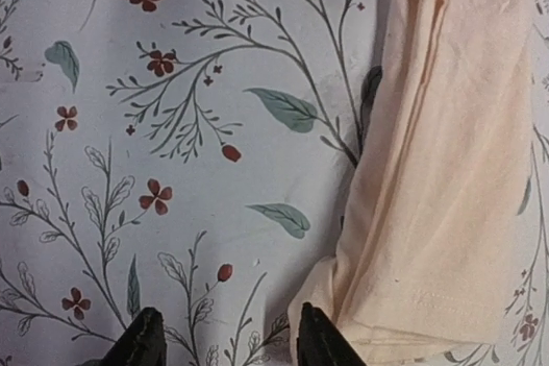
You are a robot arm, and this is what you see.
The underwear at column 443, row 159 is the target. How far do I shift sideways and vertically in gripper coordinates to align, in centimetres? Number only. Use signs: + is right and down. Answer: +8.2, -3.0
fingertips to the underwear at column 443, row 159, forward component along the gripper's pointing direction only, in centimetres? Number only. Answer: 4.5
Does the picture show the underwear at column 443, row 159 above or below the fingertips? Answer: above
